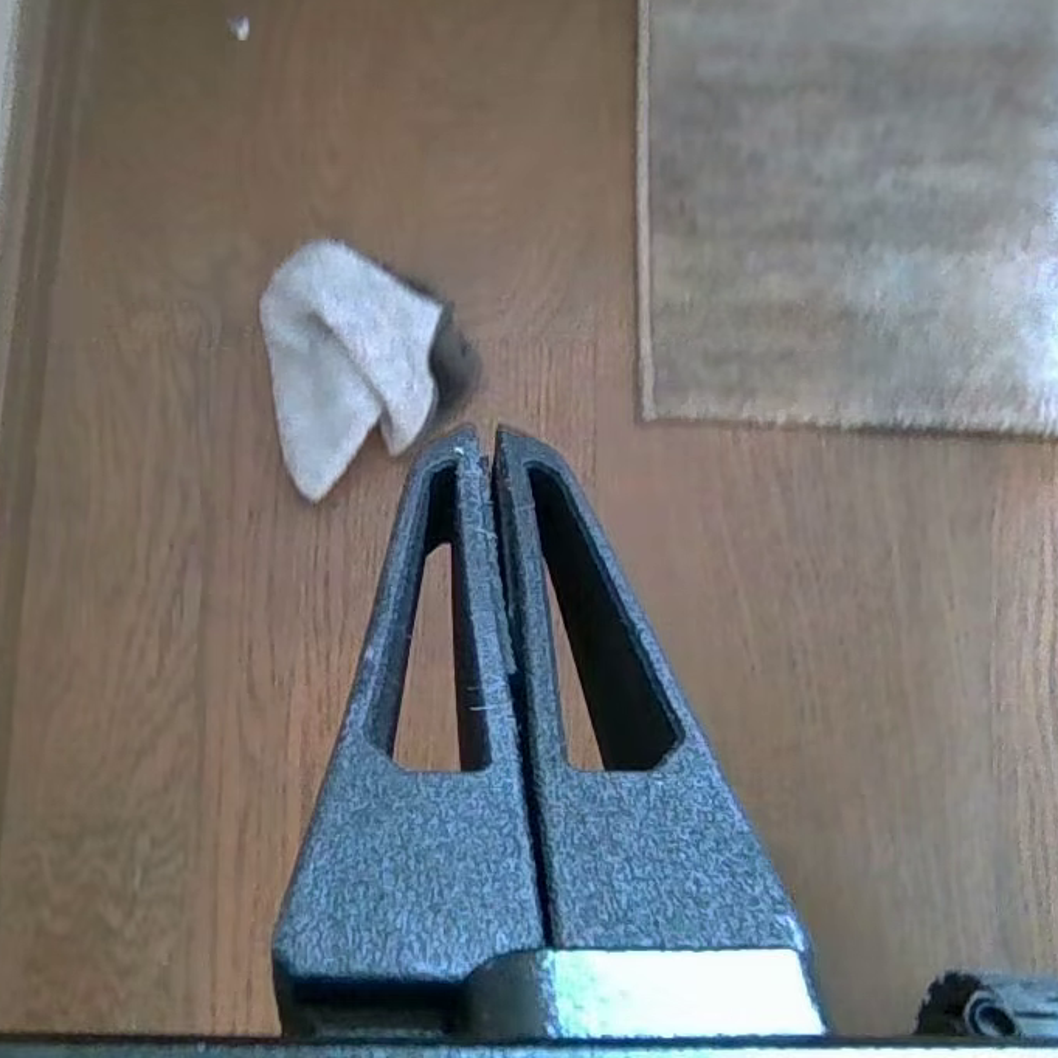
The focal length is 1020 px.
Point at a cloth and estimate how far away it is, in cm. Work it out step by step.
Pixel: (346, 323)
Endpoints: (271, 378), (429, 353)
Span in the image = √((429 − 271)² + (378 − 353)²) = 160 px
Physical span ≈ 10.2 cm
Distance from the camera = focal length × physical span / span in the image = 1020 × 10.2 / 160 = 65.0 cm
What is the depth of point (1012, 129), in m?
0.692
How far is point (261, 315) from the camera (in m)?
0.640
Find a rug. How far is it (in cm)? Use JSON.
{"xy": [1015, 155], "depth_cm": 68.9}
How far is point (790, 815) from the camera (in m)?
0.635
